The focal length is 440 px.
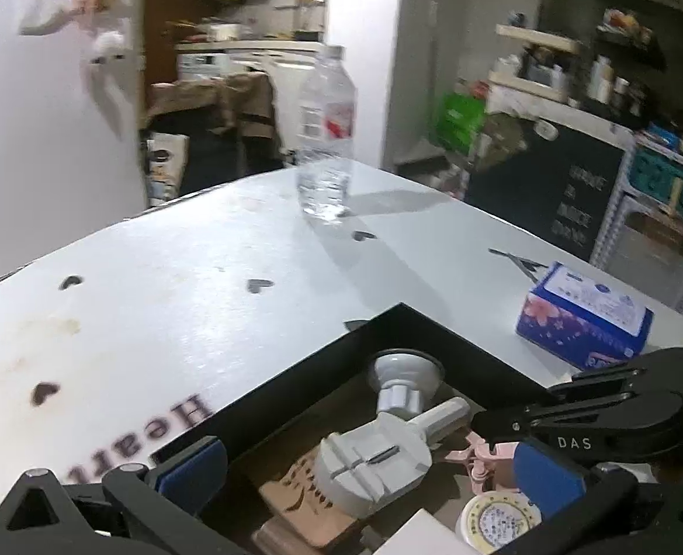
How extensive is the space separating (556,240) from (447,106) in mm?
869

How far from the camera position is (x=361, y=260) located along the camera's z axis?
472 mm

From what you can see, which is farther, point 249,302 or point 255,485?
point 249,302

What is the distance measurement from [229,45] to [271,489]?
8.892 feet

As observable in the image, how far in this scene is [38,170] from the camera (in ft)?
3.092

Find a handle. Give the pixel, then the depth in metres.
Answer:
(371, 459), 0.220 metres

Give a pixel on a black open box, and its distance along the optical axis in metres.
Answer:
[429, 331], 0.281 metres

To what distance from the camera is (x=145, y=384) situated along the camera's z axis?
0.306 metres

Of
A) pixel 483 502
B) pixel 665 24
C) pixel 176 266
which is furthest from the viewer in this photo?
pixel 665 24

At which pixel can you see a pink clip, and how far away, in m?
(479, 453), 0.225 m

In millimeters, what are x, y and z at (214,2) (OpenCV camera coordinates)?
(-998, -2173, 2811)

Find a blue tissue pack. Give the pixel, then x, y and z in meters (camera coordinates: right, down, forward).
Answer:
[584,322], at (0.203, 0.032, 0.326)

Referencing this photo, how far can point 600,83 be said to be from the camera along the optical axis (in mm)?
1189

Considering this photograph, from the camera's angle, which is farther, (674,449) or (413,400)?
(413,400)

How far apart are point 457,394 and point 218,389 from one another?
0.564 ft

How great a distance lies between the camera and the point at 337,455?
0.720 ft

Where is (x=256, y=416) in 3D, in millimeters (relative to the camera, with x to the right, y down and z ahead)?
(-47, 75, 229)

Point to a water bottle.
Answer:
[325,135]

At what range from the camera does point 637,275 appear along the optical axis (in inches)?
48.09

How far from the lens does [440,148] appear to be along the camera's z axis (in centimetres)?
195.0

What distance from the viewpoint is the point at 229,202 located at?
0.586 m

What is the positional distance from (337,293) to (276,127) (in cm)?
108.3
